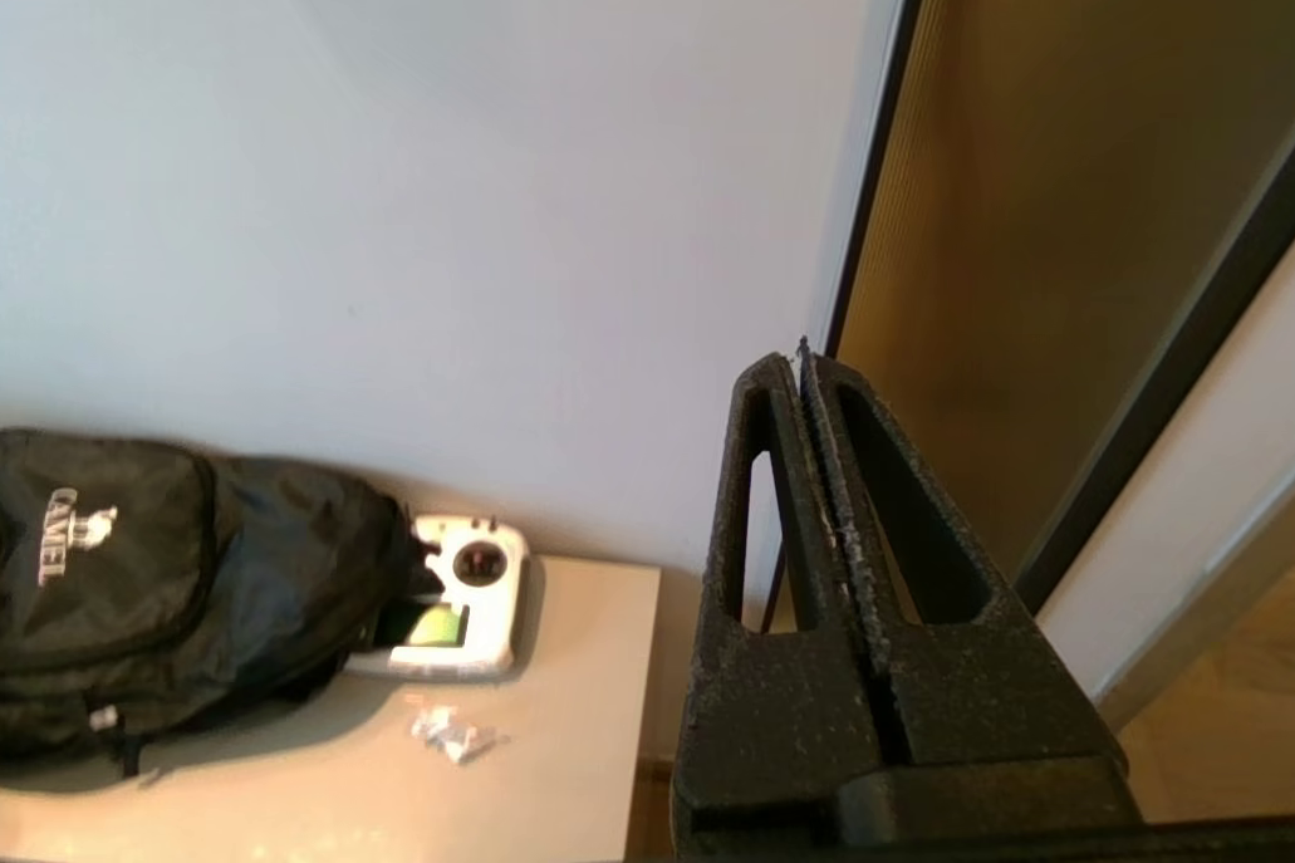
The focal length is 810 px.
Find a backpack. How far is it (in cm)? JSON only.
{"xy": [189, 575], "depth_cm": 73.8}
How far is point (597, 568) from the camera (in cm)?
88.3
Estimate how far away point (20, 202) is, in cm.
61.8
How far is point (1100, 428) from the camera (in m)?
0.728
